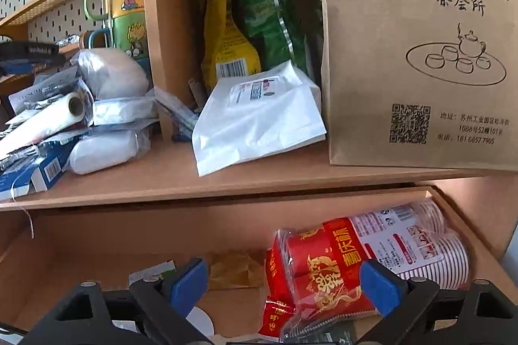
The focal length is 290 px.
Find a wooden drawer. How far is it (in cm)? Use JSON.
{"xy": [87, 256], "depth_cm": 42.8}
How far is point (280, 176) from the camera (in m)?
0.218
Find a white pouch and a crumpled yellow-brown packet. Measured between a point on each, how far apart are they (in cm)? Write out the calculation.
White pouch: at (259, 116), depth ≈ 20.8 cm
Crumpled yellow-brown packet: at (235, 269), depth ≈ 40.0 cm
Gap in the image plane ≈ 17.2 cm
Depth gap = 40.0 - 20.8 = 19.2 cm
Total distance = sqrt(gap in the image plane^2 + depth gap^2) = sqrt(17.2^2 + 19.2^2) = 25.8 cm
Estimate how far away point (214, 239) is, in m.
0.428
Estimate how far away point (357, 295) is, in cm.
27.8
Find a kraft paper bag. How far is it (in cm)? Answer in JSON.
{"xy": [426, 58], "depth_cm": 17.6}
